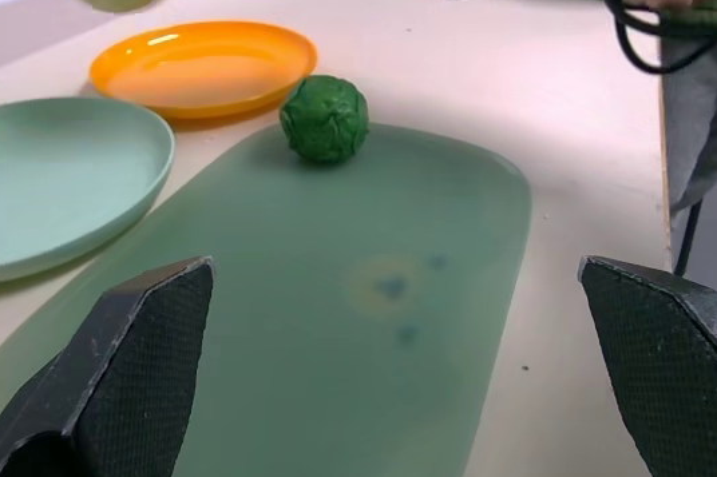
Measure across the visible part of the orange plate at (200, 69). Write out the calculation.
Physical span: about 18.9 cm
Edge pixels: (91, 81), (316, 58)
Span in the image = sqrt((316 - 91)^2 + (81 - 58)^2) = 226 px
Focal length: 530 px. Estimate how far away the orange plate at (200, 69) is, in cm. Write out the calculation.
Depth = focal length * physical span / span in the image = 530 * 18.9 / 226 = 44.3 cm
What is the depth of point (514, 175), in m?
0.340
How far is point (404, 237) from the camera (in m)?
0.292
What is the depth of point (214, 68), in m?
0.481
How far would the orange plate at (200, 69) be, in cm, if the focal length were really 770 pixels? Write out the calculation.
Depth = focal length * physical span / span in the image = 770 * 18.9 / 226 = 64.4 cm
